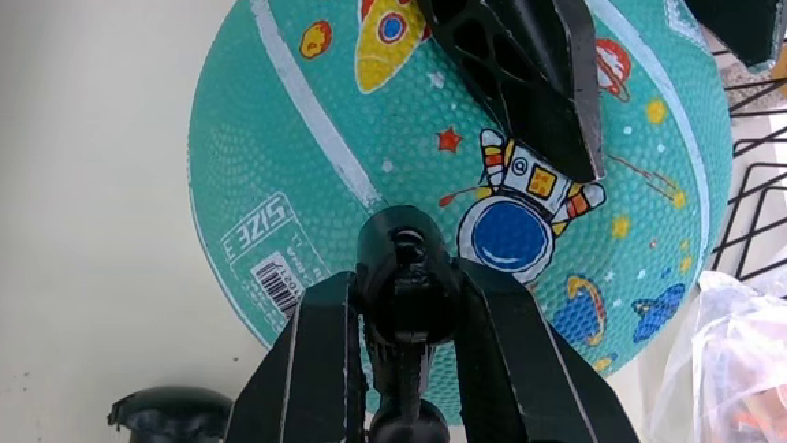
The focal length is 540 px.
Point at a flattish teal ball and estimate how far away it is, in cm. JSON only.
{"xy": [332, 115], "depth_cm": 11.3}
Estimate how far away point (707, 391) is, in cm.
37.7
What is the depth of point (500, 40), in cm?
9.7
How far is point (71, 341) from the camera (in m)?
0.21
